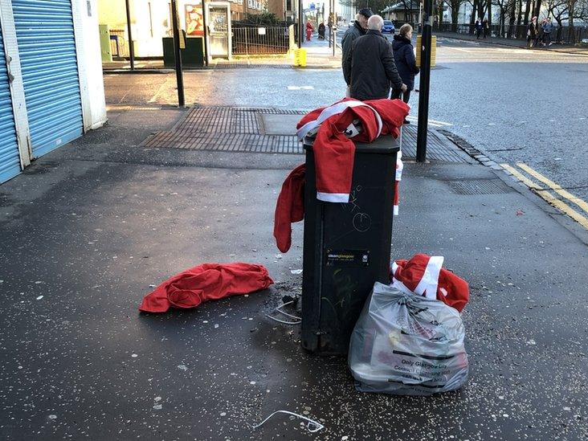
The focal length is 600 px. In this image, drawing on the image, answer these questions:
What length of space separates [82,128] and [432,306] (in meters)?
8.14

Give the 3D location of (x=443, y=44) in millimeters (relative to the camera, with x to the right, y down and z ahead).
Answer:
(11188, -13133, 44326)

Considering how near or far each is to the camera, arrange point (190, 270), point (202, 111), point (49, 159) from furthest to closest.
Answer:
point (202, 111) > point (49, 159) > point (190, 270)

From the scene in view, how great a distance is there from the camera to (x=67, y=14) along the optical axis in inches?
368

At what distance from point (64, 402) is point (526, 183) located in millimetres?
6263

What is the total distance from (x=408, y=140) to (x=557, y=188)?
3043 mm

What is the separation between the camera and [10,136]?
293 inches

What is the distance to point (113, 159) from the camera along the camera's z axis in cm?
839

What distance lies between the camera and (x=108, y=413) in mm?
3097

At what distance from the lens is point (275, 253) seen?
5200mm

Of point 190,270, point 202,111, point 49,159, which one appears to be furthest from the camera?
point 202,111

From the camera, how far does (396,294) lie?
10.6 feet

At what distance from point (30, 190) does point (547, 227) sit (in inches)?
220

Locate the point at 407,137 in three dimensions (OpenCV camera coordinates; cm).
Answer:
(195, -142, 1024)

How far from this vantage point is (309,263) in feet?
11.2

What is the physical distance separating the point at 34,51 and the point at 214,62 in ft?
57.7

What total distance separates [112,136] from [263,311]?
21.8ft

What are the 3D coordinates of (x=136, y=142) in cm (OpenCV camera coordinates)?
(-242, -120, 944)

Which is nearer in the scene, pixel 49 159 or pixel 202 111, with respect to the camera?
pixel 49 159

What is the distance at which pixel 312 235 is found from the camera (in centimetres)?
335

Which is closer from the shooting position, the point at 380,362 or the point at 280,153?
the point at 380,362

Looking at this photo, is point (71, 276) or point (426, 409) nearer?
point (426, 409)

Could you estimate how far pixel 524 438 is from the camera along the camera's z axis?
9.45 ft
